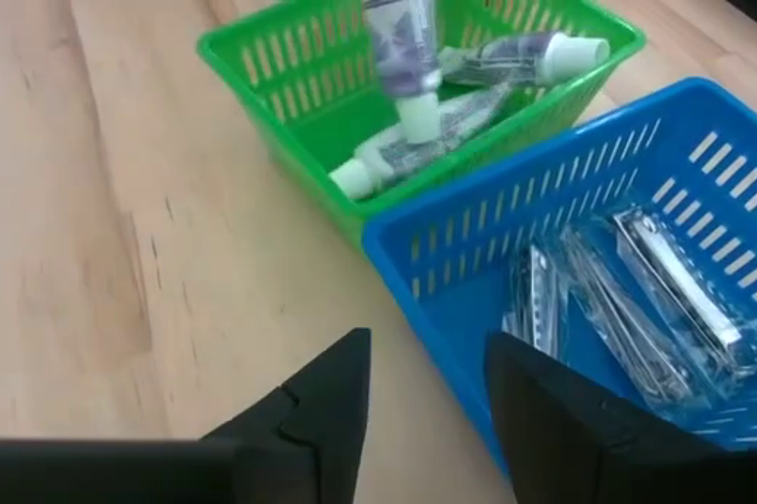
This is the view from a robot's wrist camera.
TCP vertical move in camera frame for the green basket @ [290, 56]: up
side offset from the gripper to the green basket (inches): left 2
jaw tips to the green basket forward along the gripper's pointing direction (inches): 6
